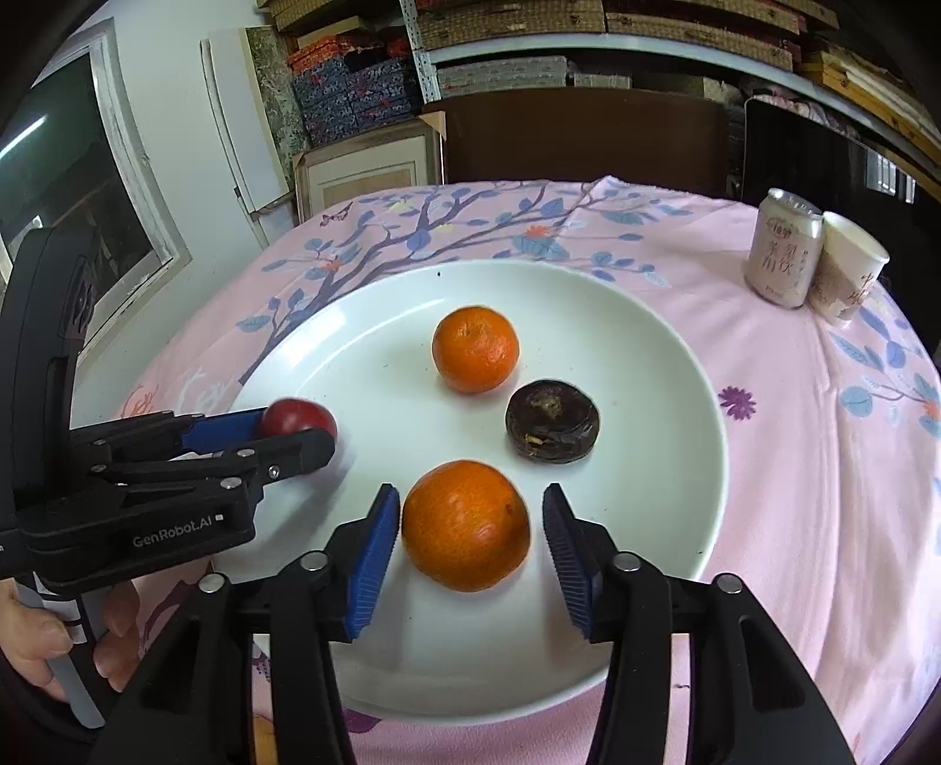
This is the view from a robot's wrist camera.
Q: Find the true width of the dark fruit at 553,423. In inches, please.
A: 1.6 in.
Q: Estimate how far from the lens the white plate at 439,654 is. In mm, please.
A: 112 mm.
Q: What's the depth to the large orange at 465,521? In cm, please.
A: 10.4 cm.
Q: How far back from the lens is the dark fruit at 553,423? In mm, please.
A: 149 mm.
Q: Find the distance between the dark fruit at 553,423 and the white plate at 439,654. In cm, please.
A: 10.4 cm.
